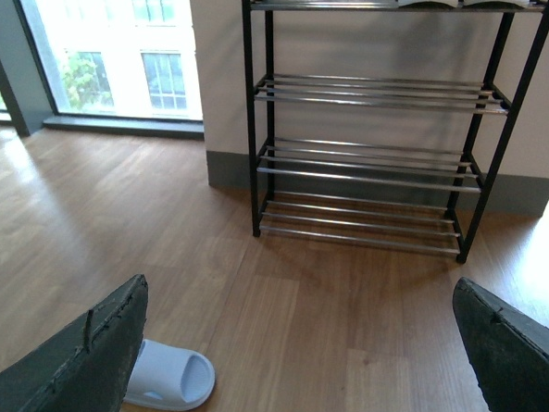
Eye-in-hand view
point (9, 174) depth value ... 122.9 centimetres
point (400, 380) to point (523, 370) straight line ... 63.3 centimetres
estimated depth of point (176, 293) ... 78.5 centimetres
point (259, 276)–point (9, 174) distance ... 98.8 centimetres
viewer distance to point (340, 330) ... 71.3 centimetres
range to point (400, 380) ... 62.8 centimetres
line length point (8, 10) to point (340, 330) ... 166.3 centimetres
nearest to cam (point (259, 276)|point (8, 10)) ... point (259, 276)
